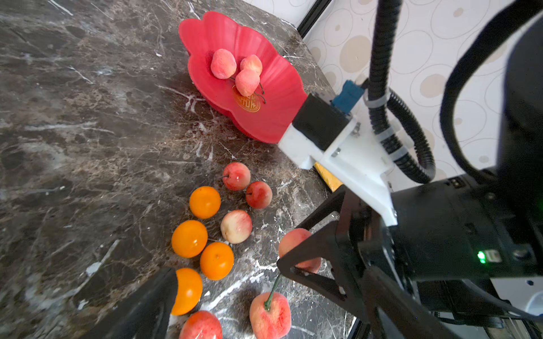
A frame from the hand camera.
1. Are the gripper and the red scalloped fruit bowl at (273, 97) aligned to within 0.05 metres?
yes
2. how far till the fingertips are even with the red scalloped fruit bowl at (273, 97)
0.358 metres
